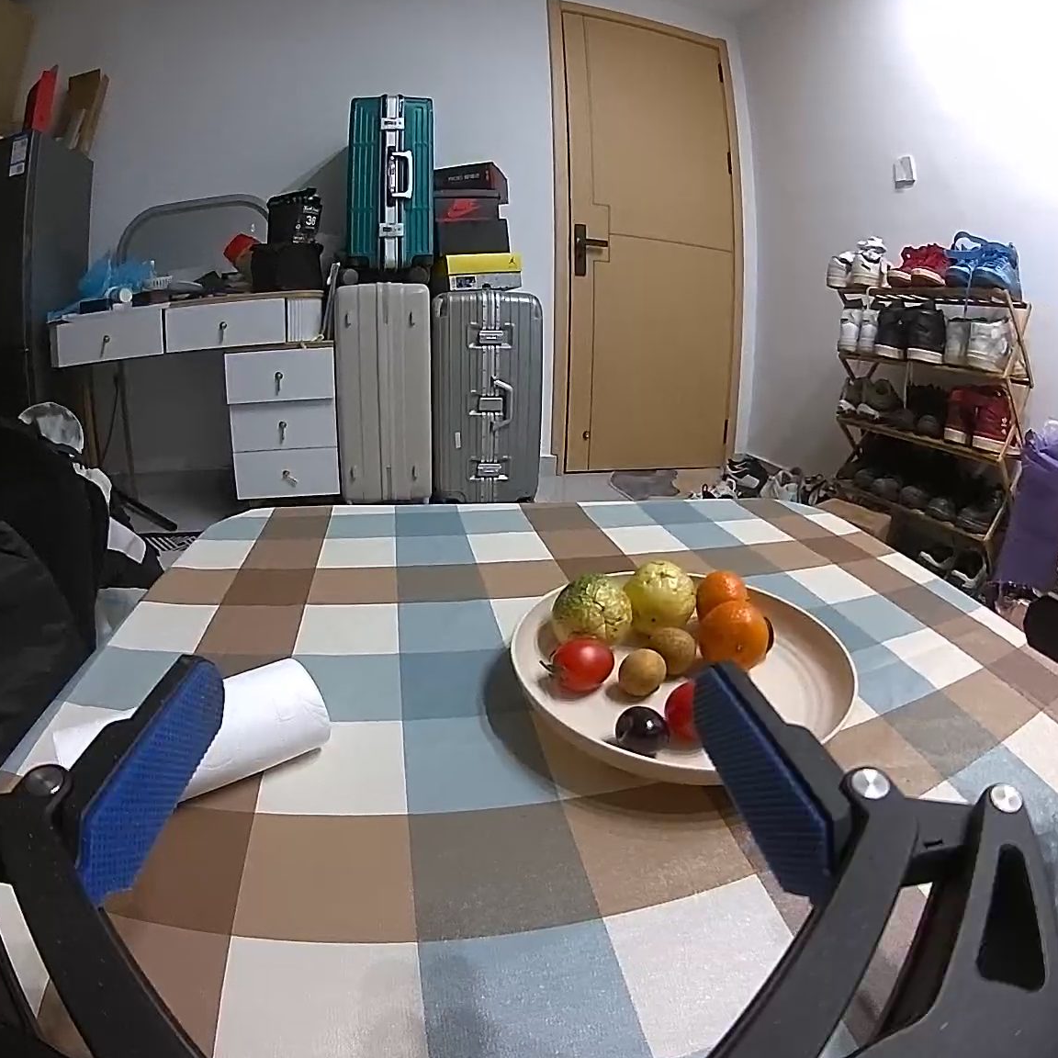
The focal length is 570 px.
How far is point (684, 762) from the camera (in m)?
0.22
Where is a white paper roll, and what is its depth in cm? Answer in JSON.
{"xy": [275, 716], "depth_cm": 21.6}
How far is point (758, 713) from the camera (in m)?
0.08
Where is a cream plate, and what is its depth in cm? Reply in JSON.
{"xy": [811, 683], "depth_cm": 26.2}
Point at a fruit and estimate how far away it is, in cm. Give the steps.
Position in the image: (591, 605)
Endpoints: (552, 605), (630, 610)
Size in the image = √((630 - 552)² + (610 - 605)²) = 78 px
Actual size ≈ 4.4 cm
Depth = focal length × actual size / size in the image = 570 × 4.4 / 78 = 32.2 cm
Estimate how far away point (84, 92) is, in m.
1.53
